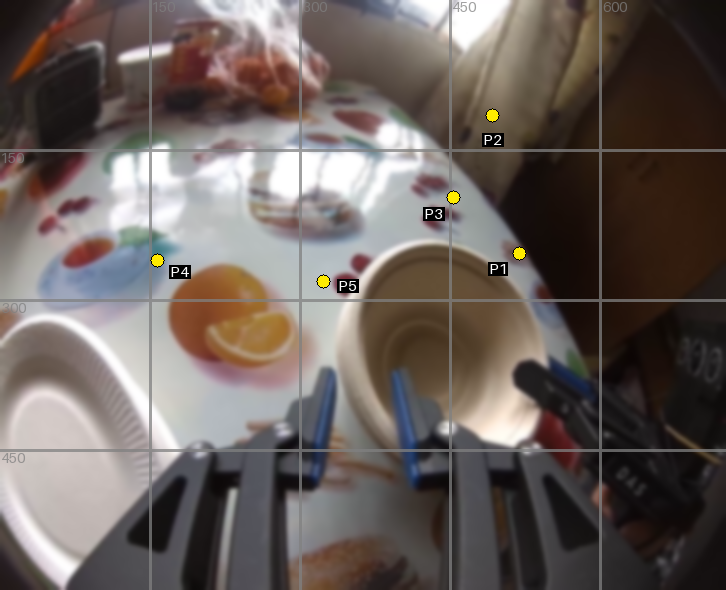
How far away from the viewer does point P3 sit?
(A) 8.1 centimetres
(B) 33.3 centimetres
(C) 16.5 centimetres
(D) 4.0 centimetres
B
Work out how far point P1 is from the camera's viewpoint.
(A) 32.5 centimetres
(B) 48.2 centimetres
A
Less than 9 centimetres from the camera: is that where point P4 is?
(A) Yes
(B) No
B
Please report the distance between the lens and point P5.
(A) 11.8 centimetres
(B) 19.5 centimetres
B
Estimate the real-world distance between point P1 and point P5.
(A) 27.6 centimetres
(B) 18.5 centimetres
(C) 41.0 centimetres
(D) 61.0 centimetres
A
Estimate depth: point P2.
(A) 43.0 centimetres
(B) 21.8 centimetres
A
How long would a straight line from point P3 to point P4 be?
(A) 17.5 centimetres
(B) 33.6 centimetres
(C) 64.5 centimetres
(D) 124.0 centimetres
B
